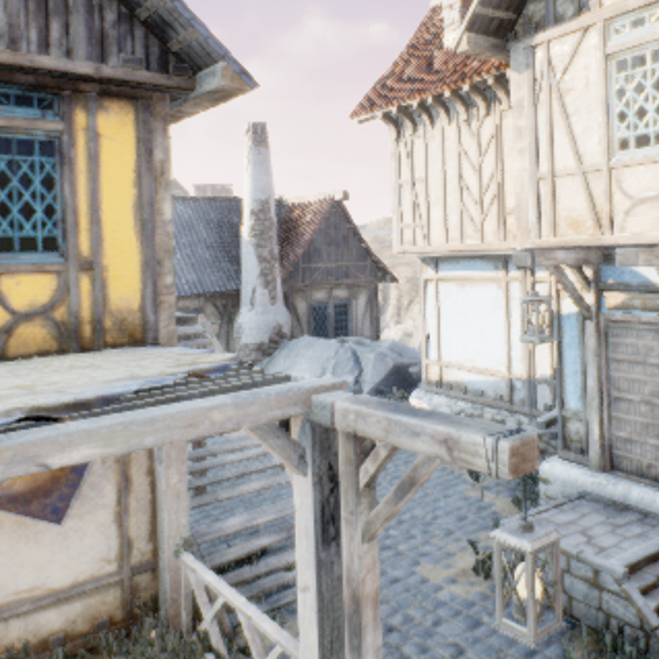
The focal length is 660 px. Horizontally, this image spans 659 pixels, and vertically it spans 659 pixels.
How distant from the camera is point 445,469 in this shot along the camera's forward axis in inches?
490

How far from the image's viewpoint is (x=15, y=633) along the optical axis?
704cm

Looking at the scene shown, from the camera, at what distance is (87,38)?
21.4 ft

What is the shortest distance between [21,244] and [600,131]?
6898 mm

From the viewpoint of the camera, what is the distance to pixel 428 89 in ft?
38.5

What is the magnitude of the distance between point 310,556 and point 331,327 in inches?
672

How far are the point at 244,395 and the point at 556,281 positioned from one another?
5951 millimetres

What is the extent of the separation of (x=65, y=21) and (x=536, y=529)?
6.24 m

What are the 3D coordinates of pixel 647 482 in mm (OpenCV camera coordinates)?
(3992, 1856, 8324)

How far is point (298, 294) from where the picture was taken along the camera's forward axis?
69.9 ft

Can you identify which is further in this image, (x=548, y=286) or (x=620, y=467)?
(x=548, y=286)

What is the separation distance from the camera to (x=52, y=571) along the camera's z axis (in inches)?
283

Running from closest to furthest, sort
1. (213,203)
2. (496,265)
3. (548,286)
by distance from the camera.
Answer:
(548,286)
(496,265)
(213,203)

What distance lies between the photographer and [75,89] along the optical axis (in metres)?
6.75

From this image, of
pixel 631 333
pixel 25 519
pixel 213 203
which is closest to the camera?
pixel 25 519

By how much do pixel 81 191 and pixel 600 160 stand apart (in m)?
6.25

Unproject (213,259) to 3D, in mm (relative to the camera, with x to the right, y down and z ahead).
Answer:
(-3540, -2306, 20655)

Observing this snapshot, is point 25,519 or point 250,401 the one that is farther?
point 25,519

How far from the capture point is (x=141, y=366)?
5.77 meters

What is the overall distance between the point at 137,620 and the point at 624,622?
508 cm

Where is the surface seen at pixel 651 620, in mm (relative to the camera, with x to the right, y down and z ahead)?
(3088, 2722, 6508)

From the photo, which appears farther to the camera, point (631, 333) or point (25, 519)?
point (631, 333)

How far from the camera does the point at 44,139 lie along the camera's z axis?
21.9ft
